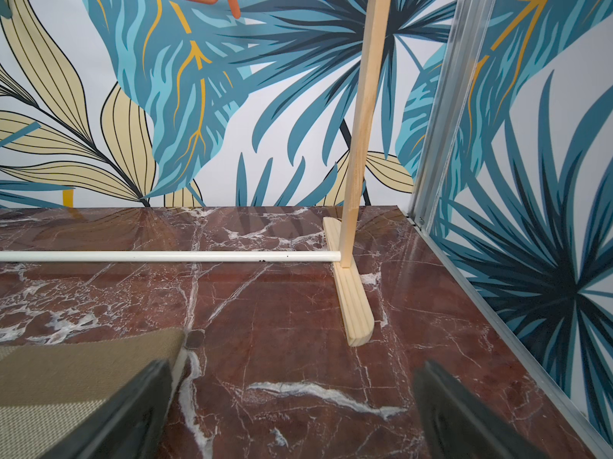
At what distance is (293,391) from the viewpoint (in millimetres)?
222

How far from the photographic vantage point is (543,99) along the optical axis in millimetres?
298

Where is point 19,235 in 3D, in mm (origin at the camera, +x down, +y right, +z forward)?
(8, -465, 389)

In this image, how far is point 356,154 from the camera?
26.8 cm

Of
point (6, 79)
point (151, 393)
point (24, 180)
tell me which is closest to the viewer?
point (151, 393)

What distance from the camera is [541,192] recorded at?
0.304 metres

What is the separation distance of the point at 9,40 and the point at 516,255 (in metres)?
0.763

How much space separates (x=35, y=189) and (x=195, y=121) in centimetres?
33.7

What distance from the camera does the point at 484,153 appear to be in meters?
0.386

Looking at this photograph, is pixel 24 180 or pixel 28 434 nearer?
pixel 28 434

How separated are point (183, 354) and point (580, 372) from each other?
382 mm

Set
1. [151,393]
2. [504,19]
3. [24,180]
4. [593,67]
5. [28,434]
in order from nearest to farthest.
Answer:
[151,393]
[28,434]
[593,67]
[504,19]
[24,180]

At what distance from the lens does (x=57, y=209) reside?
458 millimetres

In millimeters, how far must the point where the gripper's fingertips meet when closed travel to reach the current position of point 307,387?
152

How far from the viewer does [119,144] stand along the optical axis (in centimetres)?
43.5

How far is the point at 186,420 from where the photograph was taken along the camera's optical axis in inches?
7.84

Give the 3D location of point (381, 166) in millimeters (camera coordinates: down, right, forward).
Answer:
(-113, 140, 499)

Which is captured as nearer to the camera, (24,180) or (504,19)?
(504,19)

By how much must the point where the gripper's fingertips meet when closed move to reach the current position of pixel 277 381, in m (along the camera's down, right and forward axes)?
(0.076, -0.021, 0.132)

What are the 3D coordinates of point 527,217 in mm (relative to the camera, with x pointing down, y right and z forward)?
(-13, 261, 321)

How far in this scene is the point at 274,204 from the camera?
515 mm

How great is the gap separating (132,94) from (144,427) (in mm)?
480

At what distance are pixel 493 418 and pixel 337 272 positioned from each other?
0.859 feet

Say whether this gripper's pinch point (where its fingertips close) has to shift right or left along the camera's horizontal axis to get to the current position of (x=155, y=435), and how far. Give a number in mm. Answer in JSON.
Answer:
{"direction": "left", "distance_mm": 46}

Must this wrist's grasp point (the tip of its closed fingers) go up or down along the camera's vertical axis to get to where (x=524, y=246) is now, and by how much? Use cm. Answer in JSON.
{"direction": "up", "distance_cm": 3.0}

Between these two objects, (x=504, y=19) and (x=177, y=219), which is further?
(x=177, y=219)

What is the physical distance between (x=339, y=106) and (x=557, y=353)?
1.357ft
